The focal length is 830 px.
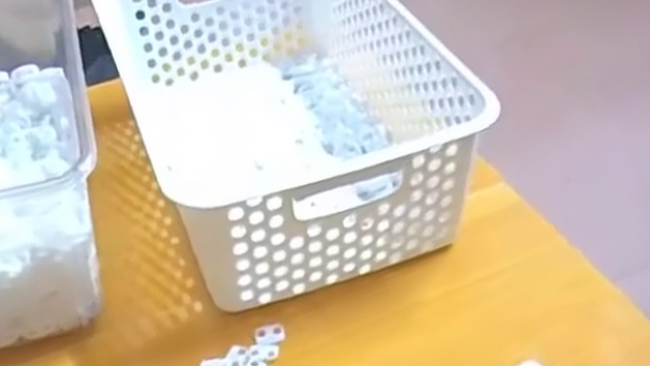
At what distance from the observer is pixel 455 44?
2358 millimetres

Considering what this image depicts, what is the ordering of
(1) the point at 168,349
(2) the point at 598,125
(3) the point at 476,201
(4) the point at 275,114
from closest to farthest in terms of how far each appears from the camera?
(1) the point at 168,349, (3) the point at 476,201, (4) the point at 275,114, (2) the point at 598,125

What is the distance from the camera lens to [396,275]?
1.801 ft

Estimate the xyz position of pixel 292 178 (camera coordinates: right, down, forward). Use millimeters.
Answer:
(-24, -3, 613)

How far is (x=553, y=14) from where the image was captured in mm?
2181

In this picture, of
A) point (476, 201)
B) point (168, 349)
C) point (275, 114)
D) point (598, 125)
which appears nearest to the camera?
point (168, 349)

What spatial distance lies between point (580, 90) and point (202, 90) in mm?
1711

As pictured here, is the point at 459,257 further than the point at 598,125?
No

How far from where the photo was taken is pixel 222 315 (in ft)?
1.736

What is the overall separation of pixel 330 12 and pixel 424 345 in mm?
342

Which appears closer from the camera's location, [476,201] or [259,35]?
[476,201]

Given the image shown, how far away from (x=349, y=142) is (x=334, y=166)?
0.028 m

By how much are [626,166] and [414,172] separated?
1.864 m

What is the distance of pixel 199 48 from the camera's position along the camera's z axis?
0.712 metres

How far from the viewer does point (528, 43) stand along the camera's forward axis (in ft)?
7.332

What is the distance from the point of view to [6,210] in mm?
536

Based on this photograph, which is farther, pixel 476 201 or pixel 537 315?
pixel 476 201

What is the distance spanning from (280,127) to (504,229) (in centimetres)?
19.5

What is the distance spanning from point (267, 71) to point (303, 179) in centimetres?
15.7

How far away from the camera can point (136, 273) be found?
1.864 ft

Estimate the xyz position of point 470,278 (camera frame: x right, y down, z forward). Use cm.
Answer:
(9.5, 6.2, 54.2)

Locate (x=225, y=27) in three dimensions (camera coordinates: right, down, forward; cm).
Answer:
(-8.6, -13.5, 71.2)

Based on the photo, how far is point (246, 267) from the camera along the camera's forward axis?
49.5 centimetres
